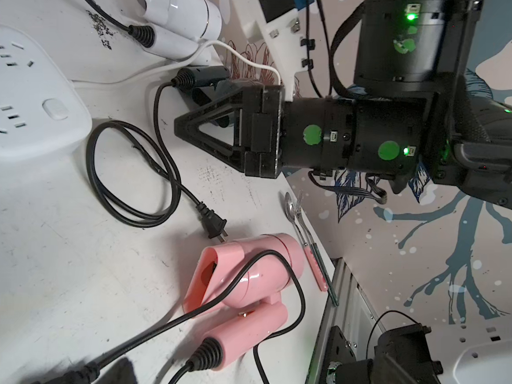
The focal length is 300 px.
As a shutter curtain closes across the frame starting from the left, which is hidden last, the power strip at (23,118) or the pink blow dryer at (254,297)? the pink blow dryer
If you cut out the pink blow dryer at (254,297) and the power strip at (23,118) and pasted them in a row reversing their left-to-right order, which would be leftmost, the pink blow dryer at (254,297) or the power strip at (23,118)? the pink blow dryer
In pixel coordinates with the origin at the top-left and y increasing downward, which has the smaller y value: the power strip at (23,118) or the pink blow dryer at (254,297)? the power strip
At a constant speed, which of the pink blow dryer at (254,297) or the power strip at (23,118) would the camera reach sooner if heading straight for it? the power strip
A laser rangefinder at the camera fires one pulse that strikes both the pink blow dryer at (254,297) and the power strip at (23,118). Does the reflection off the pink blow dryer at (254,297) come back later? yes
